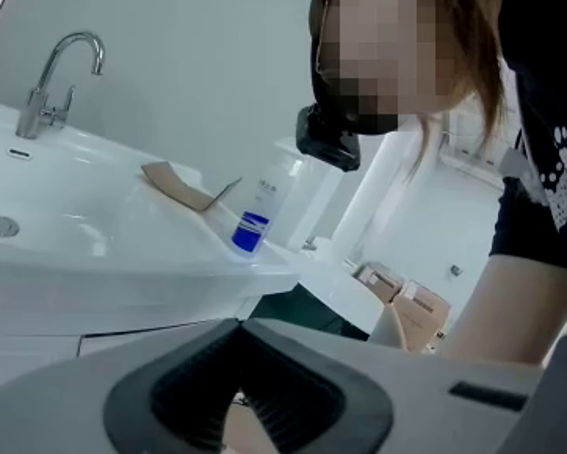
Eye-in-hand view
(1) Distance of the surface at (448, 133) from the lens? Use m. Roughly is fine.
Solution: 3.30
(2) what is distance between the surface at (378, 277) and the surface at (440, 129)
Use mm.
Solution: 2404
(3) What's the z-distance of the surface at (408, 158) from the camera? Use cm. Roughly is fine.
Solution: 291
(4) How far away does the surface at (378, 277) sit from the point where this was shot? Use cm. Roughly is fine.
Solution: 284
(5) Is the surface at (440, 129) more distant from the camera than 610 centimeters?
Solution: no
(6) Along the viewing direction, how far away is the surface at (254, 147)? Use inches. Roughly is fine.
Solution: 45
